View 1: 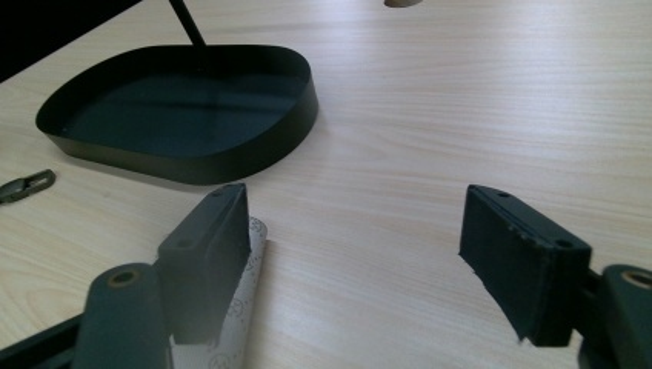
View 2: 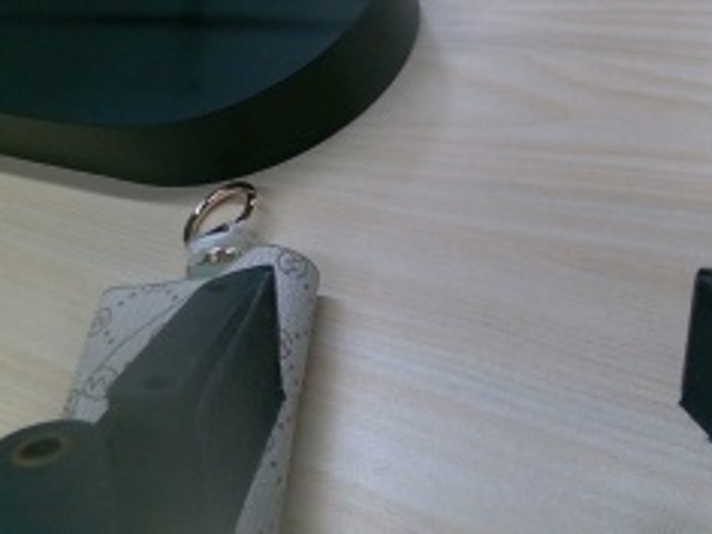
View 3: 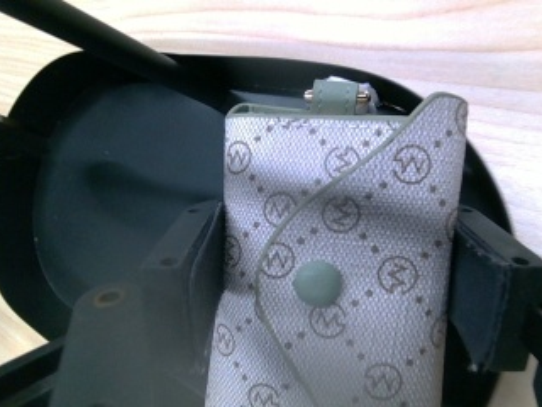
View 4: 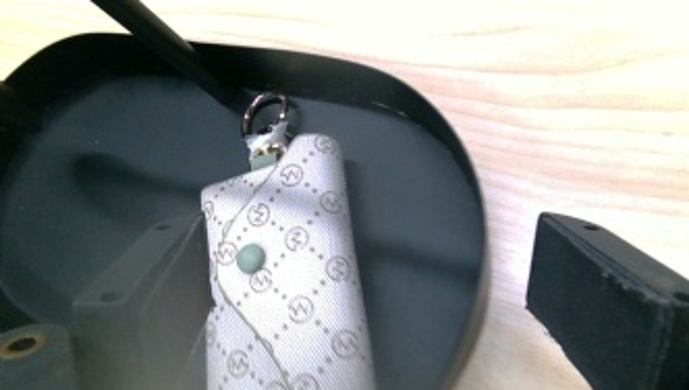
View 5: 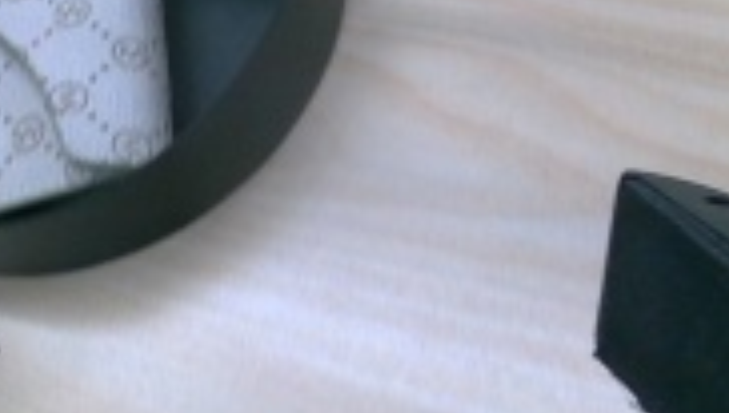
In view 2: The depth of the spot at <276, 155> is 232 millimeters.
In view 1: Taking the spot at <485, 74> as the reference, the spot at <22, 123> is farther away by 113 millimeters.
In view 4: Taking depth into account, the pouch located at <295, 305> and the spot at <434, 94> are 103 millimeters apart.
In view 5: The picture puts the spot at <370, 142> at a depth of 197 millimeters.
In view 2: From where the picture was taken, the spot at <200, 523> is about 75 millimeters away.
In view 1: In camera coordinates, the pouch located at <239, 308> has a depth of 158 millimeters.
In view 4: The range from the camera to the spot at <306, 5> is 233 millimeters.
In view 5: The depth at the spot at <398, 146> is 195 millimeters.
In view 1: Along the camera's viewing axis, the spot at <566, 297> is 67 millimeters out.
